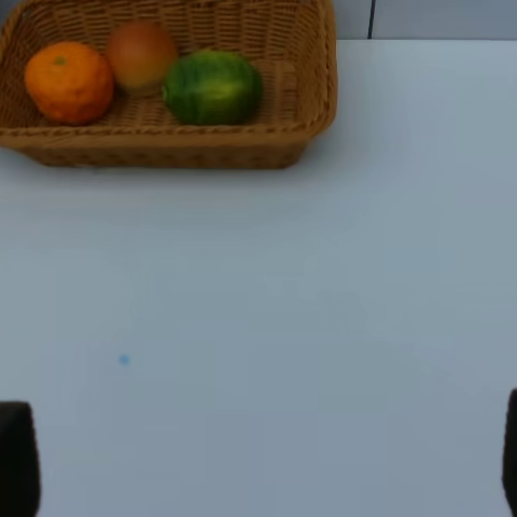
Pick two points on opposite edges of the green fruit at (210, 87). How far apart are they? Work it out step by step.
Actual size ≈ 8.3 cm
Endpoints: (163, 87), (262, 87)
Apparent size = 262 - 163 = 99 px
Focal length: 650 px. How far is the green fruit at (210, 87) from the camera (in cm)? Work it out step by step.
Depth = focal length · actual size / apparent size = 650 · 8.3 / 99 = 54.5 cm
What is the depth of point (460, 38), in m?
0.65
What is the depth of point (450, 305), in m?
0.46
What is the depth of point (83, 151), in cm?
53.0
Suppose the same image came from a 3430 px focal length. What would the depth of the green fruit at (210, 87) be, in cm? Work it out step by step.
Depth = focal length · actual size / apparent size = 3430 · 8.3 / 99 = 287.6 cm
